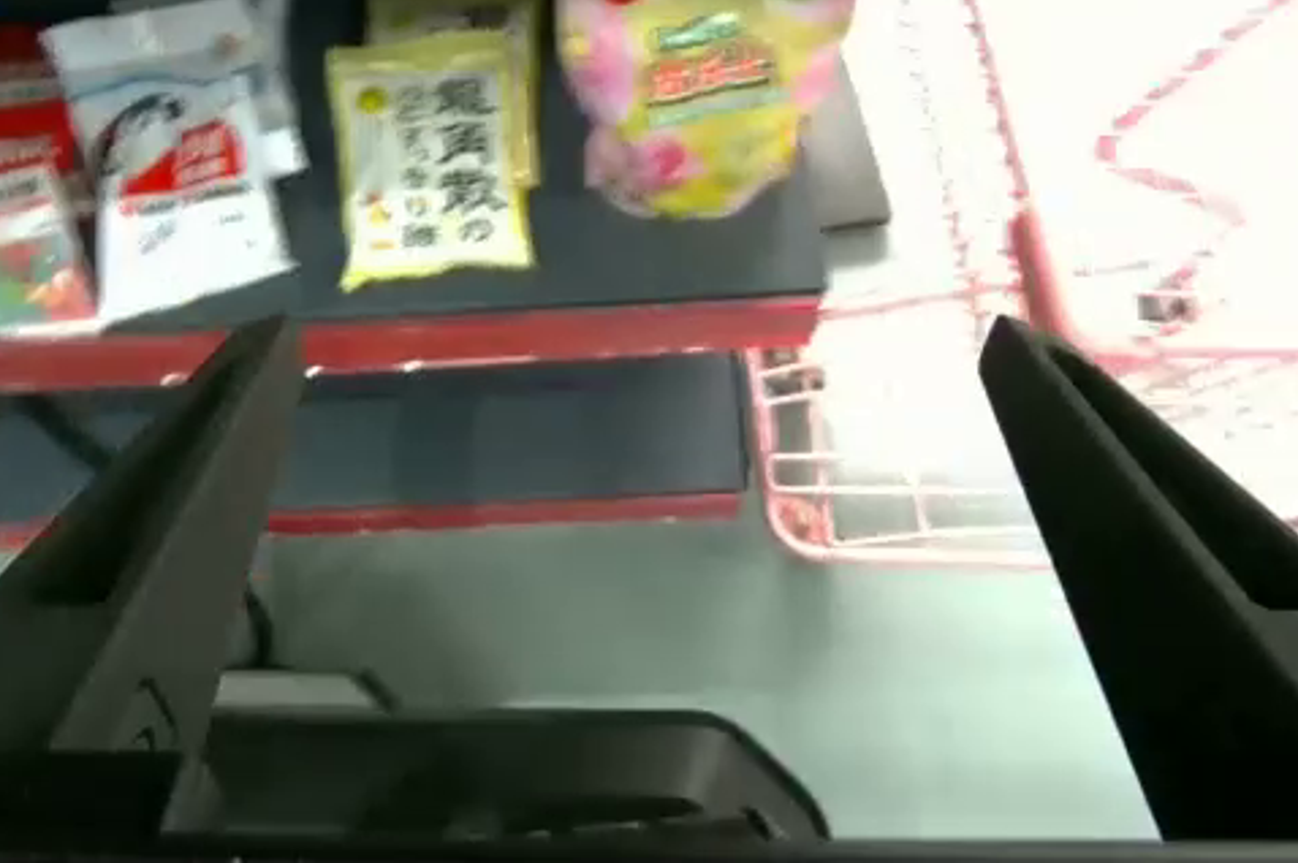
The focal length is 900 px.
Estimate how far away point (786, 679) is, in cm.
101.3
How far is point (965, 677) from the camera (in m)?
1.014
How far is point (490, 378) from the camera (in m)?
1.030
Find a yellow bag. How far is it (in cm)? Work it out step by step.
Location: (424, 118)
Edge pixels: (340, 167), (510, 150)
Size in the image = sqrt((510 - 340)^2 + (167 - 150)^2) = 171 px
Real size ≈ 12.2 cm
Depth = focal length * real size / size in the image = 900 * 12.2 / 171 = 64.2 cm
